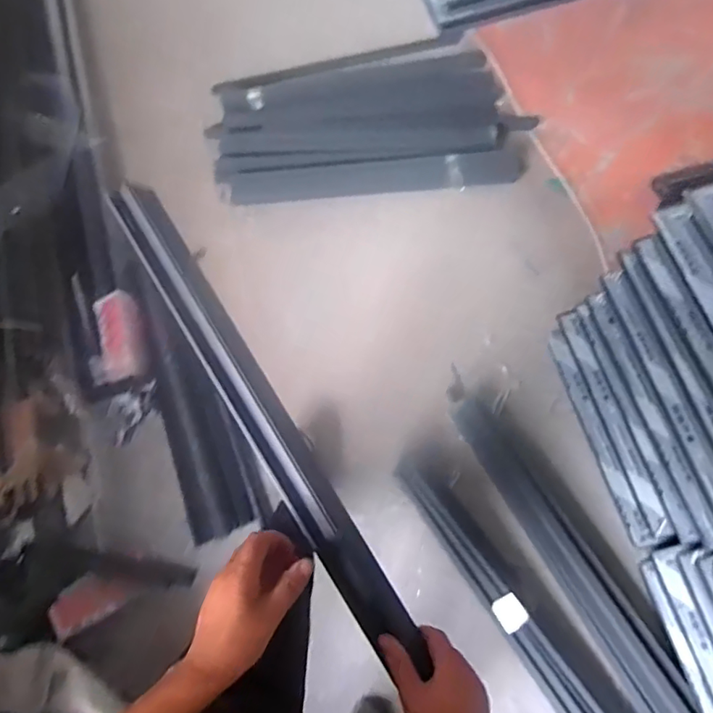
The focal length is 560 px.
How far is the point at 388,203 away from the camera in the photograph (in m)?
1.643

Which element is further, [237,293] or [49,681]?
[237,293]

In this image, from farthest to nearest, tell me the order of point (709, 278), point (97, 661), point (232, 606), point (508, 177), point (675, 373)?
point (508, 177) > point (97, 661) > point (675, 373) > point (709, 278) > point (232, 606)

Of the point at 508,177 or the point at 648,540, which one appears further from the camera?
the point at 508,177

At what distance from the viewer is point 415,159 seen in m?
1.654

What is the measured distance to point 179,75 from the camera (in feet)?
6.139

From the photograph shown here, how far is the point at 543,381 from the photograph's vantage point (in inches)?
55.05

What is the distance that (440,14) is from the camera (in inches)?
69.36

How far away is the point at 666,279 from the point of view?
0.951m

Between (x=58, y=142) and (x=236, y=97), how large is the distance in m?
0.547

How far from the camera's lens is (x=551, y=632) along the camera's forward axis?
4.247 feet

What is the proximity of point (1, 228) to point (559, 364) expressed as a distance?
155.4 centimetres

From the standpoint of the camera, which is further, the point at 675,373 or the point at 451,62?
the point at 451,62

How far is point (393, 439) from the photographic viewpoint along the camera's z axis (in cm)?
146.9

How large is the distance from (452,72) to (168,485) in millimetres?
1490

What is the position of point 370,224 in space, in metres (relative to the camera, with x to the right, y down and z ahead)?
(0.042, -0.390, 1.641)

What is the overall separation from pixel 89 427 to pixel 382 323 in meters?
0.829

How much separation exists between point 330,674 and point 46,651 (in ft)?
2.086

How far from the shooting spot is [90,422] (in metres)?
1.466

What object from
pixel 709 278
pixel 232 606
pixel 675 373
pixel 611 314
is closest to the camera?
pixel 232 606

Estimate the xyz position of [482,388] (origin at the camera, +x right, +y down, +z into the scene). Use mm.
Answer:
(334, 85, 1469)

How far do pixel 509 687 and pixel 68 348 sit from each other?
1.357 meters

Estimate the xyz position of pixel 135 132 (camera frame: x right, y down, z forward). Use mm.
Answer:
(-726, -738, 1830)
